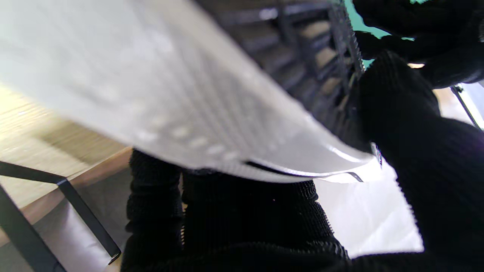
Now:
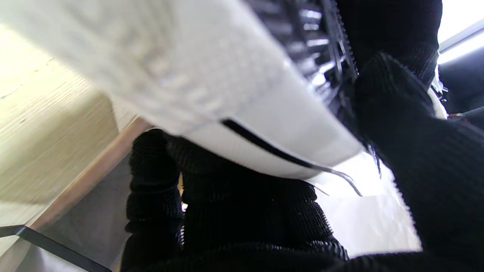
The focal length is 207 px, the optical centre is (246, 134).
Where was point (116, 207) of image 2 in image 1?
hidden
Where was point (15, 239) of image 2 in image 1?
[54, 188]
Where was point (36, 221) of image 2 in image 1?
[76, 178]
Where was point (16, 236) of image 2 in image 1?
[56, 186]
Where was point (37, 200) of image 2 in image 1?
[85, 158]
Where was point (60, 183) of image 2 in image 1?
[109, 150]
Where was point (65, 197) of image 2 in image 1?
[107, 165]
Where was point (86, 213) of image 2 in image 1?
[119, 185]
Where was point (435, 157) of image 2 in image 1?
on the gripper
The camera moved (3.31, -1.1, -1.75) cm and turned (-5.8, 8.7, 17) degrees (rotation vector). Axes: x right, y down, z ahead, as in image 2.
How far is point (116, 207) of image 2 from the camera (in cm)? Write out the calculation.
Same point in image 1: hidden, so can't triangulate
Depth by eye ≈ 41.2 cm
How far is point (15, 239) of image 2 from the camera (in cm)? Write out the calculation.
Same point in image 1: (54, 188)
Lens distortion: too large to triangulate
Depth by eye ≈ 30.9 cm
